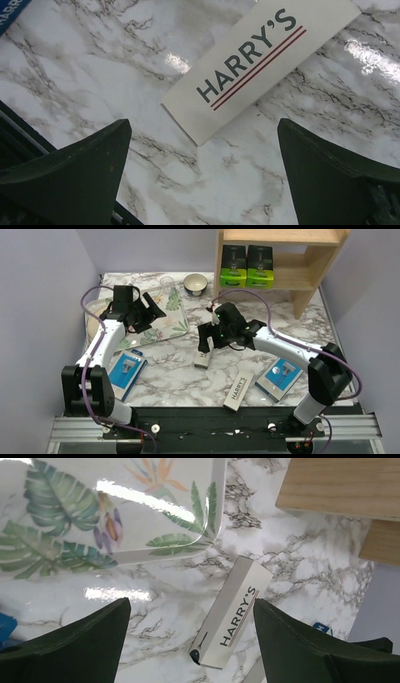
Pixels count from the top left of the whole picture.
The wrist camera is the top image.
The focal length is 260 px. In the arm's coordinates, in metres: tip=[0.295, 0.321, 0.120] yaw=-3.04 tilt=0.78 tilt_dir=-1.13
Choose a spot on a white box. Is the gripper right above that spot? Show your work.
White box: pixel (262, 47)
Where the gripper would land: (232, 104)
Offset right in the picture ≈ 0.023 m
Offset up in the picture ≈ 0.045 m
Picture right, in the arm's axes = (cos(yaw), sin(yaw)) = (cos(-3.04), sin(-3.04)) = (-0.995, -0.101)
Picture up, in the arm's axes = (-sin(yaw), cos(yaw)) = (0.101, -0.995)
Move = offset right * picture right + offset up * picture up = 0.023 * (-0.995, -0.101) + 0.045 * (0.101, -0.995) = (-0.018, -0.047) m
Goal = tip + move = (0.295, 0.321) + (-0.018, -0.047) = (0.277, 0.274) m
Distance to move = sqrt((-0.018)^2 + (-0.047)^2) = 0.050 m
Lined up (within 0.02 m)? 0.050 >= 0.02, so no
